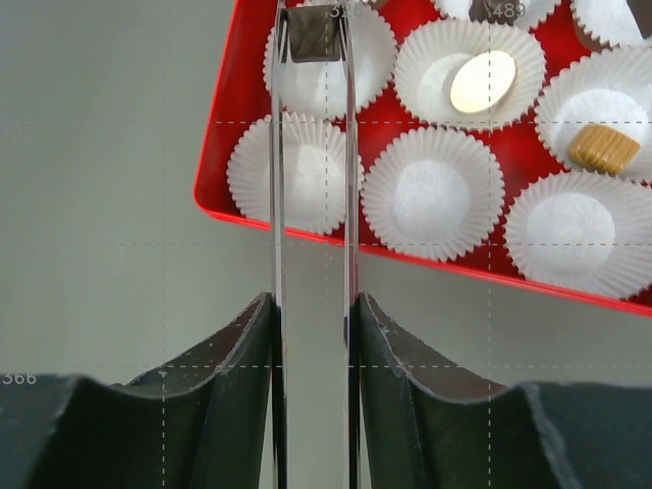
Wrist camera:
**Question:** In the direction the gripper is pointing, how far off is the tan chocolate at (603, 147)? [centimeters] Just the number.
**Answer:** 8.0

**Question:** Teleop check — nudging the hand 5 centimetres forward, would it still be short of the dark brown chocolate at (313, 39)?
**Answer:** yep

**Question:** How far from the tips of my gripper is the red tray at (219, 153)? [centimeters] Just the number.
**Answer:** 11.7

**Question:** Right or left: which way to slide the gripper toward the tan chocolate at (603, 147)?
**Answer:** right

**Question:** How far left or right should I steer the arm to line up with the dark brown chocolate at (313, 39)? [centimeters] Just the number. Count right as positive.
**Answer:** -0.1

